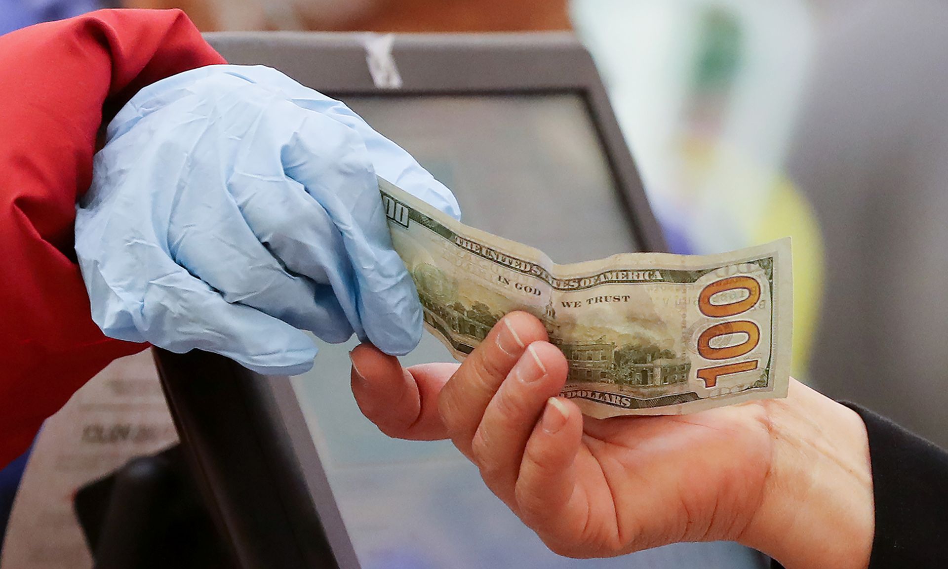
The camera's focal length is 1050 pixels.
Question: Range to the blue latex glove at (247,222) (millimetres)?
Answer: 362

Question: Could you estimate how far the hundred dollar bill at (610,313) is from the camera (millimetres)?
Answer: 379

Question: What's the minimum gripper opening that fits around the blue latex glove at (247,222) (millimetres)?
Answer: 99

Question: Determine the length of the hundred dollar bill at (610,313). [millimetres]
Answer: 148

